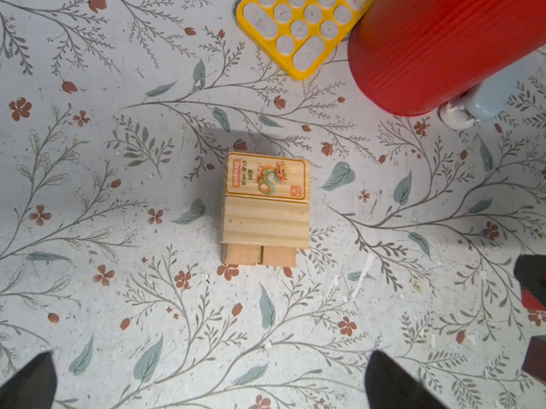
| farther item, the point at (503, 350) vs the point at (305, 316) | the point at (503, 350) |
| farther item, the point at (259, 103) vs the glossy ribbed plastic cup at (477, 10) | the point at (259, 103) |
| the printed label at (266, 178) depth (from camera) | 219 millimeters |
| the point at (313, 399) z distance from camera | 254 millimeters |
